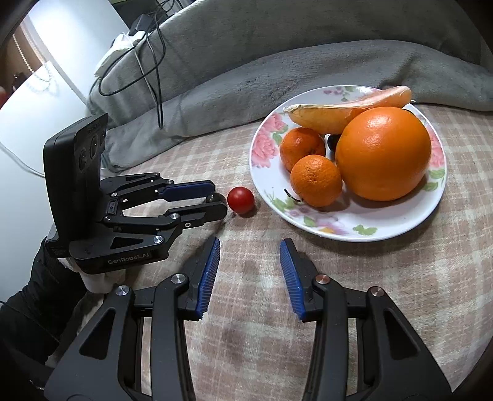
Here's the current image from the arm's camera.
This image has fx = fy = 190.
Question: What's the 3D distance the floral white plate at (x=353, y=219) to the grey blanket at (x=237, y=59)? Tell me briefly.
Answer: approx 25.4 centimeters

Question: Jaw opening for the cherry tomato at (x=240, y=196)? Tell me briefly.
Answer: 2.5 centimeters, roughly.

